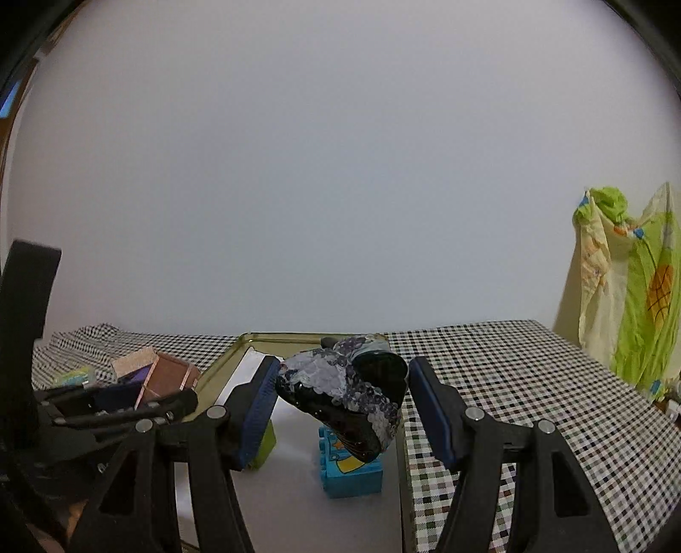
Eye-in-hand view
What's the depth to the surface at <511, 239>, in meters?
0.413

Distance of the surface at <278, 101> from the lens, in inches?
13.5

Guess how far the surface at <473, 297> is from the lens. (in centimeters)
44.4

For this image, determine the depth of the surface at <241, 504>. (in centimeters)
13.8

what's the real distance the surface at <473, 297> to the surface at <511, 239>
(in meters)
0.136

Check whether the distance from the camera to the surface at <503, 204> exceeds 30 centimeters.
Yes

